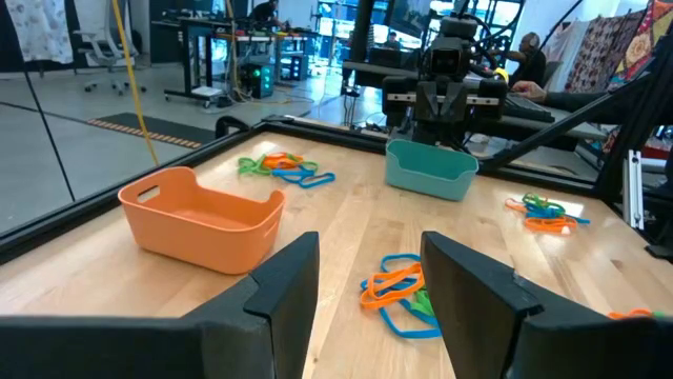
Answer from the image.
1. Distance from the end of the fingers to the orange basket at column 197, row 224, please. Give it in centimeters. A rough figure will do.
24
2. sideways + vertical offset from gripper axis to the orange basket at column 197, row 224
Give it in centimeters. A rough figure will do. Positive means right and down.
[-14, 8]
